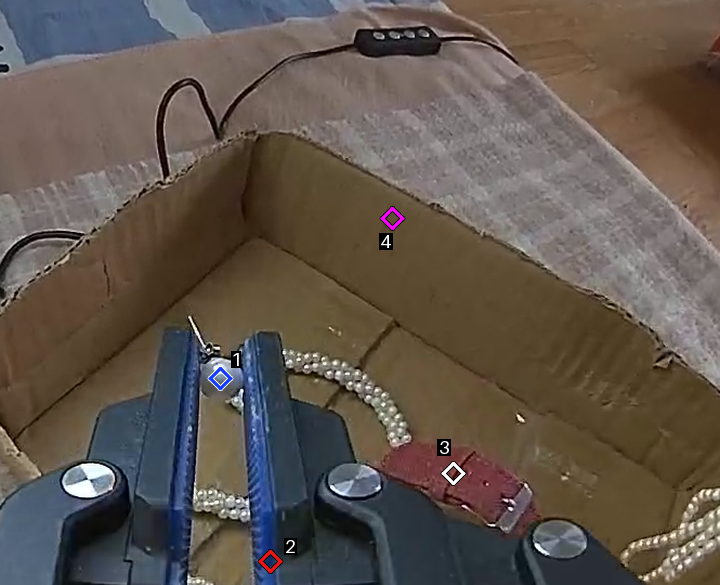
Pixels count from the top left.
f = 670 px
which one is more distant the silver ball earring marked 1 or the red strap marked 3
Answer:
the red strap
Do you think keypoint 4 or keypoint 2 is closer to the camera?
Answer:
keypoint 2
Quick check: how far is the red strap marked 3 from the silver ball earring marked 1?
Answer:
10.6 centimeters
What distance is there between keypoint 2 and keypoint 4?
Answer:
21.0 centimeters
